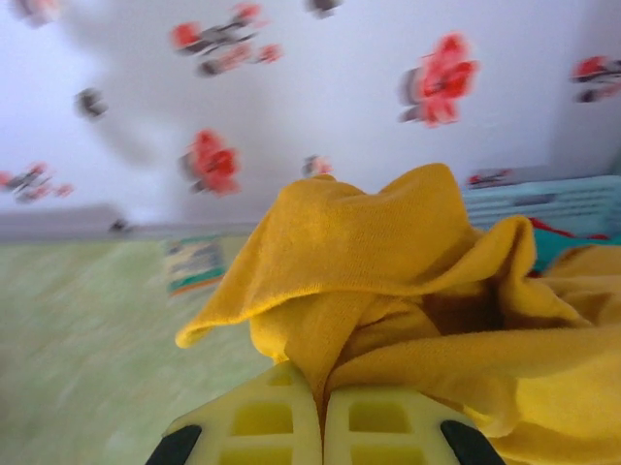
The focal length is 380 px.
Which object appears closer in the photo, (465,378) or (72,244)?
(465,378)

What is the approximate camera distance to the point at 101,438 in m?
0.425

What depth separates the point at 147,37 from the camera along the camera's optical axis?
0.432 metres

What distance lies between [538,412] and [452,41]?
44.7cm

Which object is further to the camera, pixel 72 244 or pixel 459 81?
pixel 72 244

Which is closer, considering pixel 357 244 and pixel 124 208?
pixel 357 244

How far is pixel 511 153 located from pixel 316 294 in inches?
21.68

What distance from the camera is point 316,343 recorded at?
0.081 m

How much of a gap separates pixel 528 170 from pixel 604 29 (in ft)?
0.646

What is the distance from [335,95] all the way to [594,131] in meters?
0.359

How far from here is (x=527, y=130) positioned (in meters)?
0.513

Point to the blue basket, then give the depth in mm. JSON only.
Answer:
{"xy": [543, 198], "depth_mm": 537}

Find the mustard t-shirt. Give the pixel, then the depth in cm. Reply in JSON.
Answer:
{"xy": [388, 262], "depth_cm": 8.3}

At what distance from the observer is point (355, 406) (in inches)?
2.78

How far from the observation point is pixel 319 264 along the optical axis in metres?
0.086

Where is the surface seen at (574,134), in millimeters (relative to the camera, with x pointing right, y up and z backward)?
(361, 137, -515)

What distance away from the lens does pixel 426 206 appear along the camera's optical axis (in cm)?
8.8

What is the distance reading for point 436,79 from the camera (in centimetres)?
46.4

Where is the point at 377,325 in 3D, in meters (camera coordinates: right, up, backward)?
(0.015, -0.021, -0.085)
